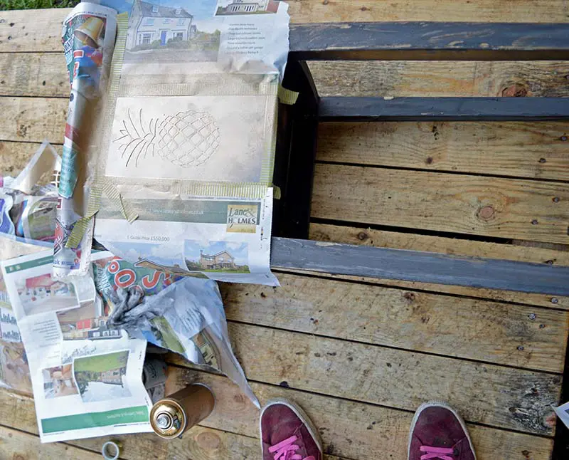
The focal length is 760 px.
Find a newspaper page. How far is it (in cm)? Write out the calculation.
Position in the image: (194, 238)
Endpoints: (94, 229), (269, 243)
Size in pixels = √((269 − 94)² + (243 − 229)²) = 176 px
True size ≈ 25.9 cm
Depth = focal length × true size ÷ size in pixels = 760 × 25.9 ÷ 176 = 111.8 cm
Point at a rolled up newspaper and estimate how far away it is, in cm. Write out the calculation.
Position in the image: (79, 126)
Endpoints: (64, 275), (94, 4)
Size in pixels = √((94 − 64)² + (275 − 4)²) = 273 px
True size ≈ 42.2 cm
Depth = focal length × true size ÷ size in pixels = 760 × 42.2 ÷ 273 = 117.5 cm
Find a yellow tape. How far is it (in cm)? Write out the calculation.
Position in the image: (85, 218)
Endpoints: (70, 247), (100, 184)
Size in pixels = √((100 − 70)² + (247 − 184)²) = 70 px
True size ≈ 10.8 cm
Depth = focal length × true size ÷ size in pixels = 760 × 10.8 ÷ 70 = 117.3 cm
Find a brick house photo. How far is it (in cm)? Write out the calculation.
Position in the image: (216, 256)
Endpoints: (184, 254), (248, 258)
Size in pixels = √((248 − 184)² + (258 − 254)²) = 64 px
True size ≈ 9.4 cm
Depth = focal length × true size ÷ size in pixels = 760 × 9.4 ÷ 64 = 111.6 cm
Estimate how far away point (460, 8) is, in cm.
145.8
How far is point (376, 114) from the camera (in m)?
1.348
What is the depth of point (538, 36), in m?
1.006
